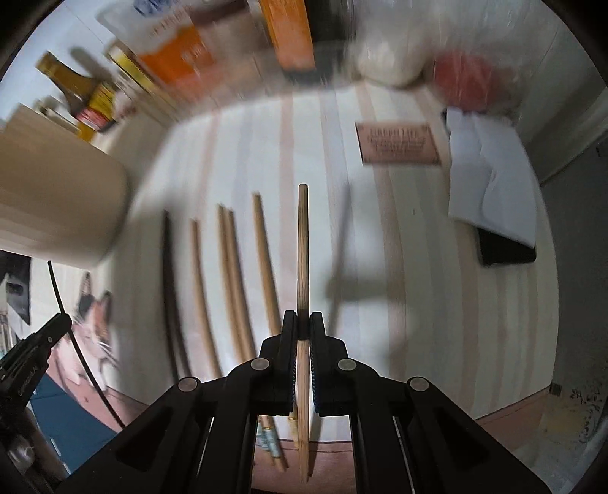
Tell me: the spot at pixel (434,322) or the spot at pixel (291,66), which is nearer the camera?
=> The spot at pixel (434,322).
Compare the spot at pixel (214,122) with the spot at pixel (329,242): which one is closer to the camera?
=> The spot at pixel (329,242).
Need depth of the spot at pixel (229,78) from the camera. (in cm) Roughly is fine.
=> 19 centimeters.
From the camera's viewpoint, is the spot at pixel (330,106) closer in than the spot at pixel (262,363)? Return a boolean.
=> False
